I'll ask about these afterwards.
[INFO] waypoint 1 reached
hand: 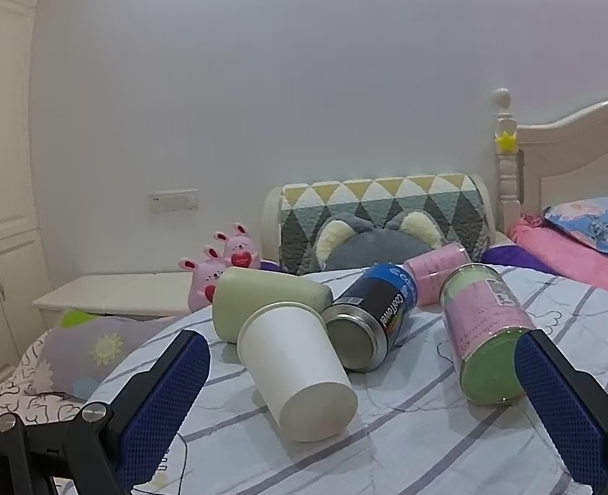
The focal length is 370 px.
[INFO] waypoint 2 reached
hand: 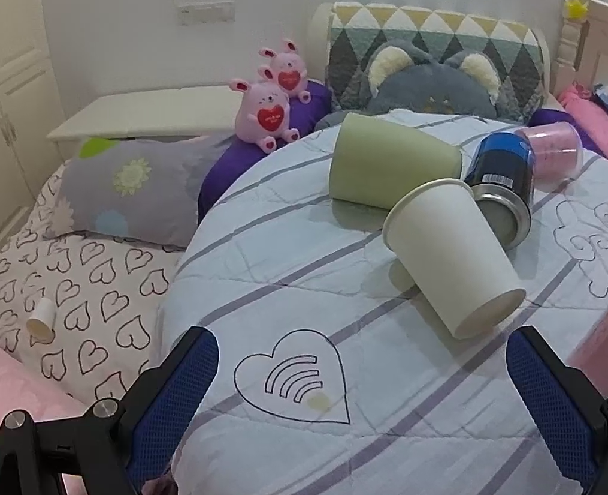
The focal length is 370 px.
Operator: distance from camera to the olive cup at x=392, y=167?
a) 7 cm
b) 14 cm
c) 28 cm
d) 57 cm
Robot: c)
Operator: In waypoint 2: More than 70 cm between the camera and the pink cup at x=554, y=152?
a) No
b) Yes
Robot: a)
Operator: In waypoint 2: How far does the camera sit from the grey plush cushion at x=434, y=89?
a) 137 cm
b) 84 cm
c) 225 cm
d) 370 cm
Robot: b)
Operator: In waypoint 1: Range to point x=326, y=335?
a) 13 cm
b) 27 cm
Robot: b)
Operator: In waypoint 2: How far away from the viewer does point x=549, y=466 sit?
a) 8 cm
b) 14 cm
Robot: b)
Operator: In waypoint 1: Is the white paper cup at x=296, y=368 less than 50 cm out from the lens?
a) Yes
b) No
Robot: a)
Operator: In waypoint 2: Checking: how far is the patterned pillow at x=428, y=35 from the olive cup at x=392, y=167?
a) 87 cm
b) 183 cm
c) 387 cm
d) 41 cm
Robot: a)
